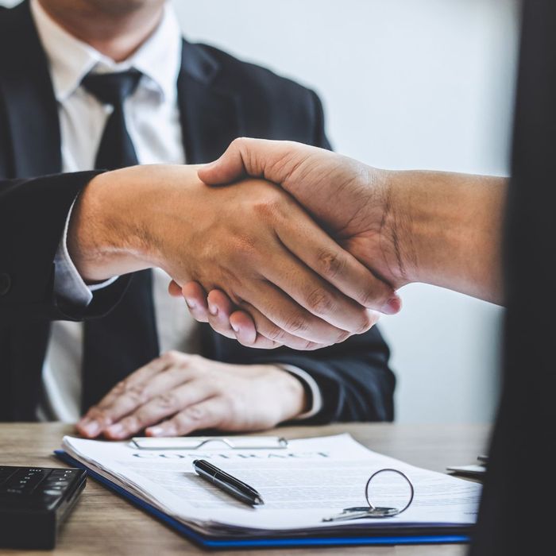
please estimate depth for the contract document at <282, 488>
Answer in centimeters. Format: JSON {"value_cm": 71.8}
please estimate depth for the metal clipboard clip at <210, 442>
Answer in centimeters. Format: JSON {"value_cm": 88.5}
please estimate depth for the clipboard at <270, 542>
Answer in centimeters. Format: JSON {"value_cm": 62.6}
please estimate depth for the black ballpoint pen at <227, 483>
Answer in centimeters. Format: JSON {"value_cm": 70.1}
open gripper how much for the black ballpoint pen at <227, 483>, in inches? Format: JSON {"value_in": 0.4}
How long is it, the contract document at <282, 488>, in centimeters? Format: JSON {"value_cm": 26.3}
